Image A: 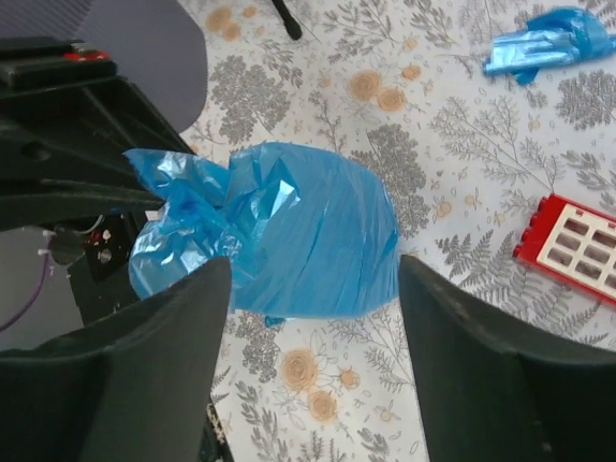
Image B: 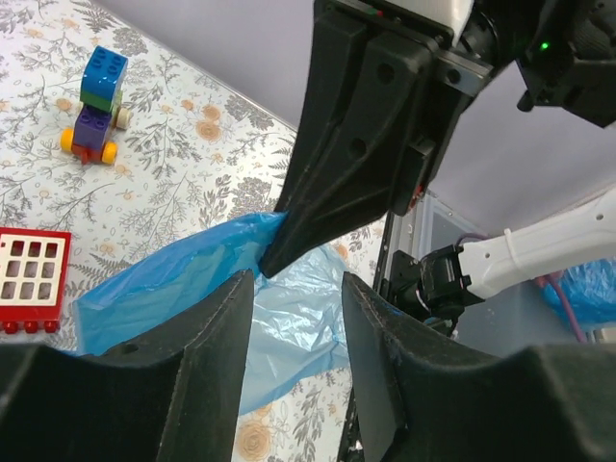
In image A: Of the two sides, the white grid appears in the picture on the right.
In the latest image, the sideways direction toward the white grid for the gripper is left.
